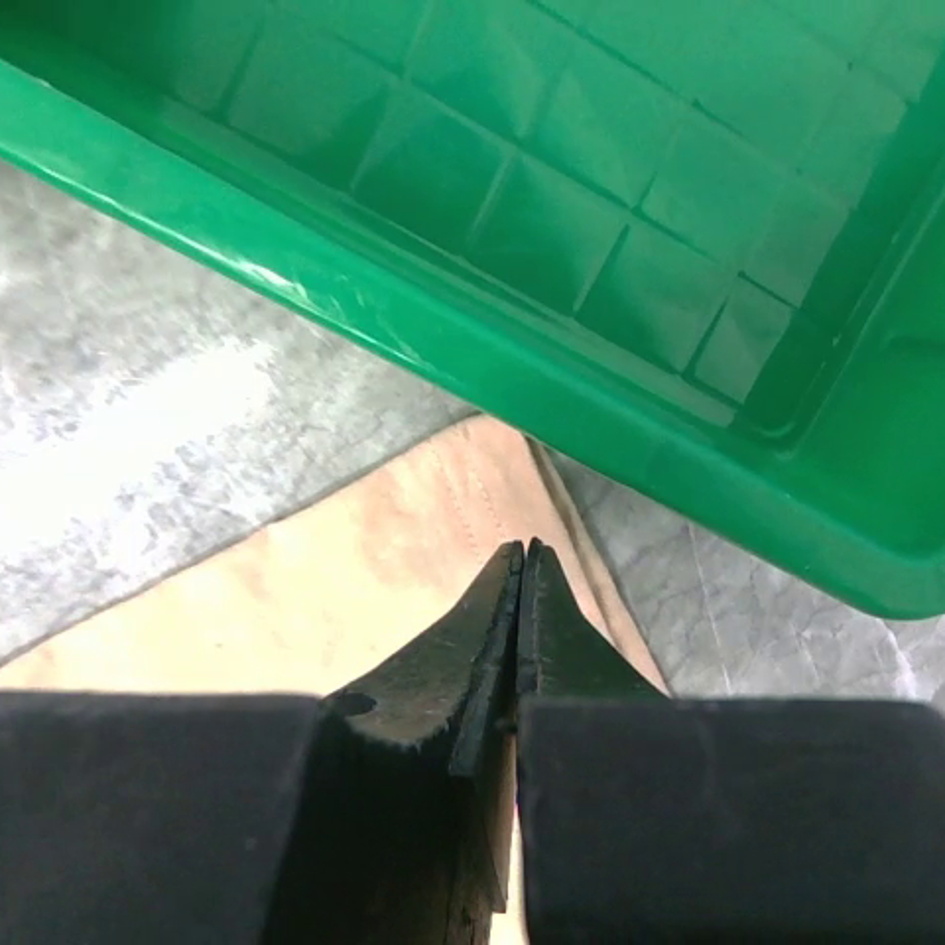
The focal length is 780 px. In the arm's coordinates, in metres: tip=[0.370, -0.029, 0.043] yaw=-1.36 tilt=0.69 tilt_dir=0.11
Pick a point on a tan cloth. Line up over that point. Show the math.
Tan cloth: pixel (304, 605)
Where the gripper would land: (520, 521)
Error right in the image: about -0.051 m
Error up in the image: about -0.019 m
Image right, in the arm's axes = (cos(yaw), sin(yaw)) = (cos(-1.36), sin(-1.36)) = (0.209, -0.978)
Image up, in the arm's axes = (-sin(yaw), cos(yaw)) = (0.978, 0.209)
Move = error right * image right + error up * image up = -0.051 * (0.209, -0.978) + (-0.019) * (0.978, 0.209) = (-0.029, 0.046) m
New position = tip + move = (0.370, -0.029) + (-0.029, 0.046) = (0.341, 0.017) m
Distance to move = sqrt((-0.029)^2 + 0.046^2) = 0.054 m
Lined up before the move (within 0.02 m)? 0.054 >= 0.02, so no
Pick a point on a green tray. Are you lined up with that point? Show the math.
Green tray: pixel (806, 264)
Where the gripper would land: (520, 521)
Error right in the image: about 0.064 m
Error up in the image: about 0.059 m
Image right, in the arm's axes = (cos(yaw), sin(yaw)) = (cos(-1.36), sin(-1.36)) = (0.209, -0.978)
Image up, in the arm's axes = (-sin(yaw), cos(yaw)) = (0.978, 0.209)
Move = error right * image right + error up * image up = 0.064 * (0.209, -0.978) + 0.059 * (0.978, 0.209) = (0.071, -0.050) m
New position = tip + move = (0.370, -0.029) + (0.071, -0.050) = (0.441, -0.079) m
Distance to move = sqrt(0.071^2 + (-0.050)^2) = 0.087 m
Lined up (within 0.02 m)? 0.087 >= 0.02, so no
